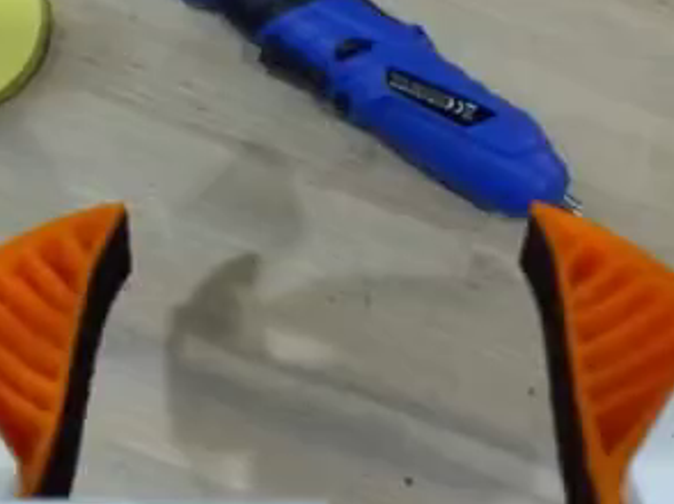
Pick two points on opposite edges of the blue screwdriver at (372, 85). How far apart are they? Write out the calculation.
Real span ≈ 5.3 cm
Endpoints: (349, 120), (414, 25)
Span in the image = sqrt((414 - 349)^2 + (120 - 25)^2) = 115 px
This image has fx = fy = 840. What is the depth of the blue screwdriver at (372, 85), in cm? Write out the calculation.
Distance from the camera = focal length * real span / span in the image = 840 * 5.3 / 115 = 38.7 cm
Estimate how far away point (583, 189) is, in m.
0.42
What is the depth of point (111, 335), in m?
0.39
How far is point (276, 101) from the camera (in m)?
0.41
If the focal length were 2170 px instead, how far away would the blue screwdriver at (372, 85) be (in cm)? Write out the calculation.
Distance from the camera = focal length * real span / span in the image = 2170 * 5.3 / 115 = 100.0 cm
